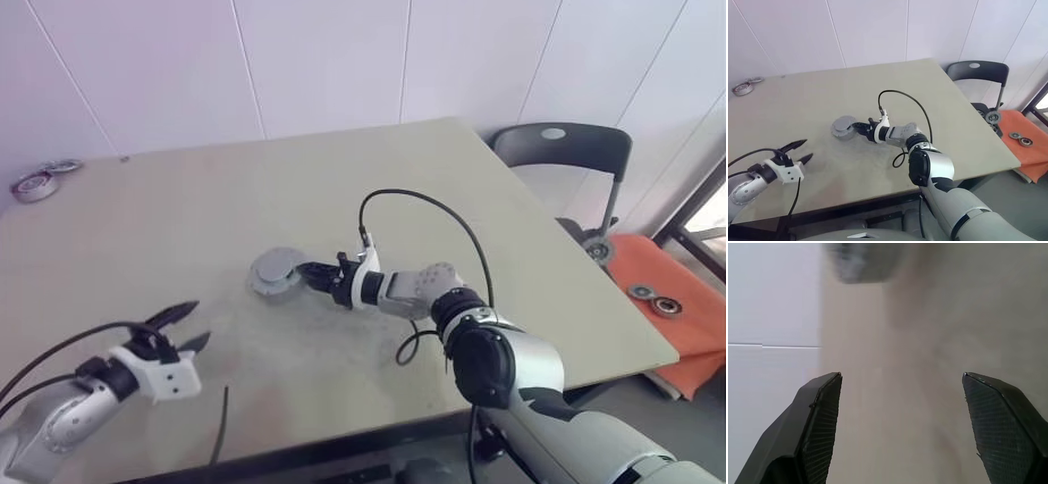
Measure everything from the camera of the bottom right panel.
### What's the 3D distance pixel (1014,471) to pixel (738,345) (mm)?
587 millimeters.

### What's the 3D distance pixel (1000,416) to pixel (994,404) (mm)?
5 millimeters.

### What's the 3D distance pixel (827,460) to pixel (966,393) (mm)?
58 millimeters.

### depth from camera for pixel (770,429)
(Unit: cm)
6.6 centimeters.

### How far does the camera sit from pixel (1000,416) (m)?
0.075 meters.

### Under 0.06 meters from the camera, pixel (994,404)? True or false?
False.

